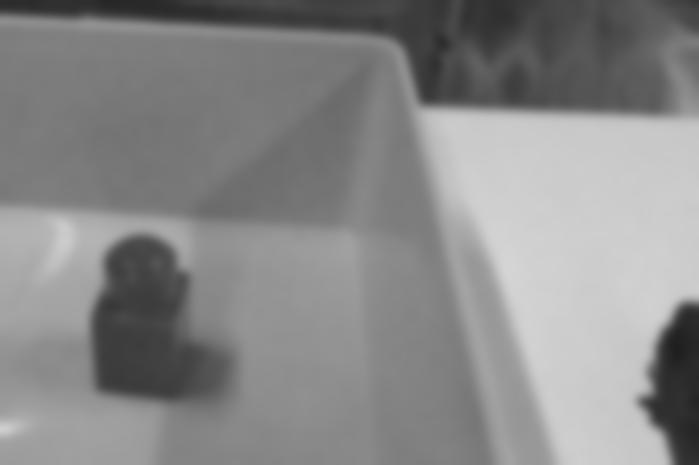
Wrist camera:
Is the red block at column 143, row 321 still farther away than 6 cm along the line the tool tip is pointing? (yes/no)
Yes

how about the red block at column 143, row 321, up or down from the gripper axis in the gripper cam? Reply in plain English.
I'd say down.

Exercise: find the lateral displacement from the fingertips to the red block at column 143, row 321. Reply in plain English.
Best guess: 4.4 cm to the left.

